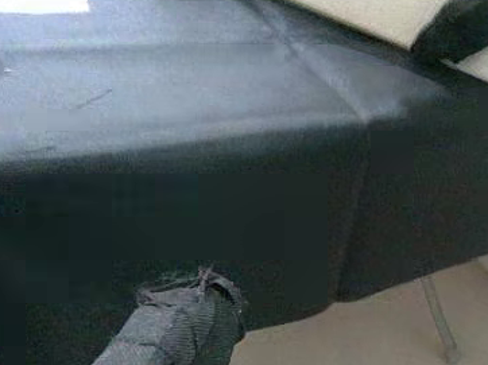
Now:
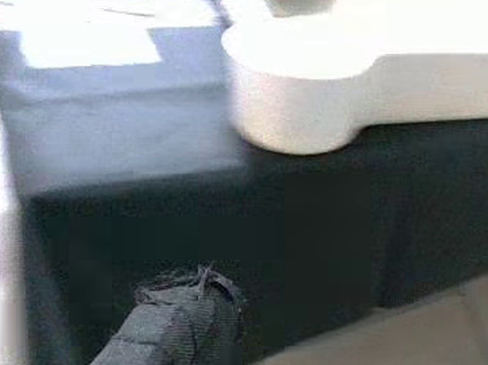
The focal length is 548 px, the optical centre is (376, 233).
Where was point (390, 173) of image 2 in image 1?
moved
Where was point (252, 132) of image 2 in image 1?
moved
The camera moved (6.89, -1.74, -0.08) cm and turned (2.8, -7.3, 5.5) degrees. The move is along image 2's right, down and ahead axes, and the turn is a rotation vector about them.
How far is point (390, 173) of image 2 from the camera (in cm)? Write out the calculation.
Match in image 1: it moved, so can't triangulate
Depth ≈ 22.4 cm
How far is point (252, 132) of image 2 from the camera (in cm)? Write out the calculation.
Match in image 1: it moved, so can't triangulate
Depth ≈ 20.8 cm
